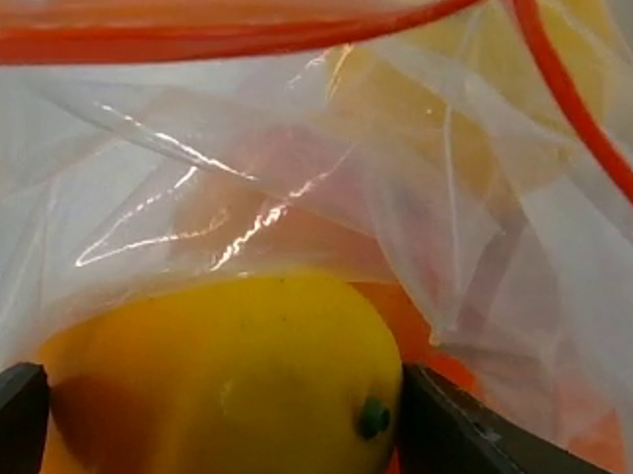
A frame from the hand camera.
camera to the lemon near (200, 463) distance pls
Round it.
Around 12 cm.
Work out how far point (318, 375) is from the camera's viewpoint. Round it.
It's 13 cm away.
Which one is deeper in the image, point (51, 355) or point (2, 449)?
Probably point (51, 355).
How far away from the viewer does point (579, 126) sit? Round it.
The camera is 21 cm from point (579, 126).
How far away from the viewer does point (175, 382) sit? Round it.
About 12 cm from the camera.
